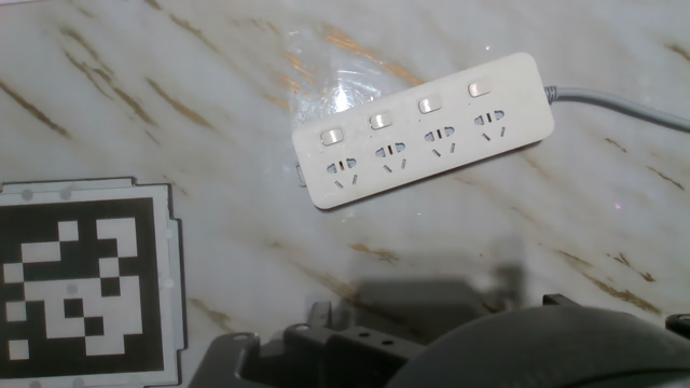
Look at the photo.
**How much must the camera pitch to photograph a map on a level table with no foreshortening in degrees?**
About 1 deg

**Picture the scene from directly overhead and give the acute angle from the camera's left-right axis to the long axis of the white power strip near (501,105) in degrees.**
About 18 deg

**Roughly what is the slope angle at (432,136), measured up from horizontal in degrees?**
About 1 deg

